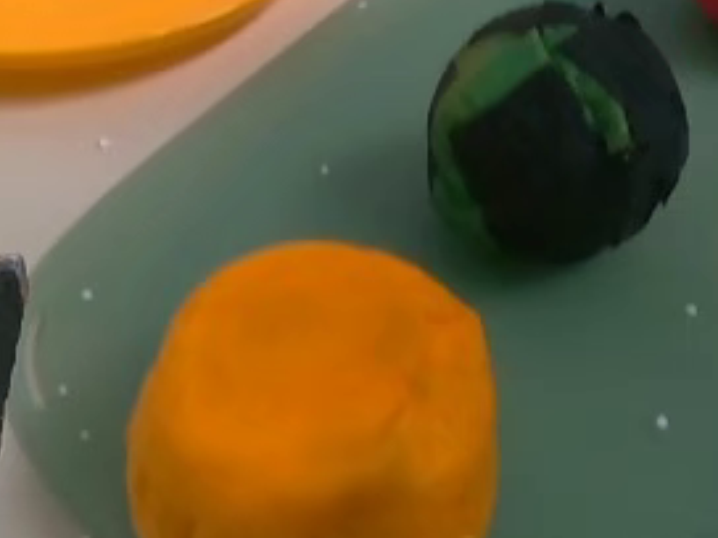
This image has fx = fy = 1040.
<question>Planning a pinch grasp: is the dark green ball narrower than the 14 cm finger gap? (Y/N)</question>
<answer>Y</answer>
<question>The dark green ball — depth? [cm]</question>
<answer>Roughly 22.0 cm.</answer>
